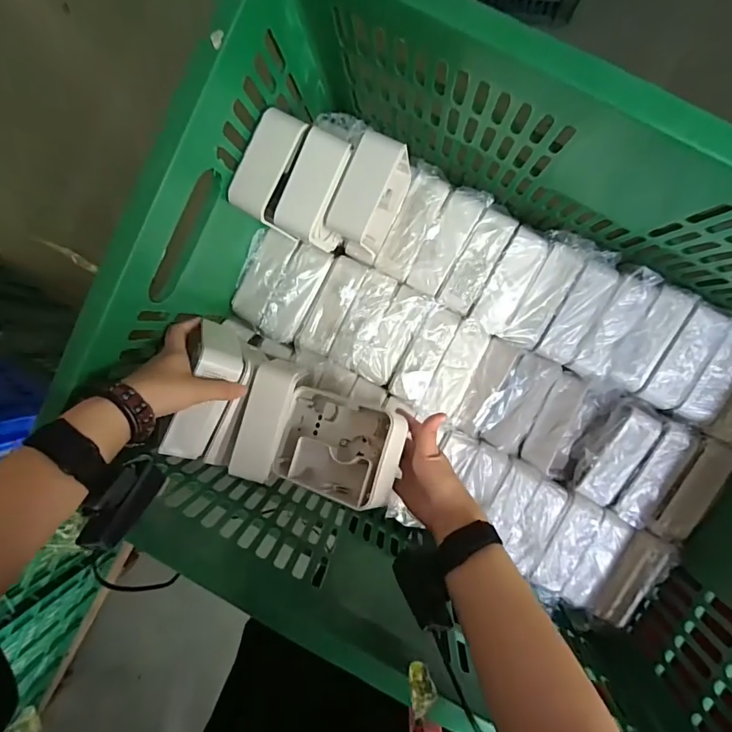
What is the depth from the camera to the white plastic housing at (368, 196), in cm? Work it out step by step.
Edges: (397, 140), (346, 253)
Actual span across the line of sight ≈ 12.8 cm
Span in pixels = sqrt((397 - 346)^2 + (253 - 140)^2) = 124 px
Focal length ≈ 440 px
Distance from the camera = focal length * actual span / span in pixels = 440 * 12.8 / 124 = 45.4 cm
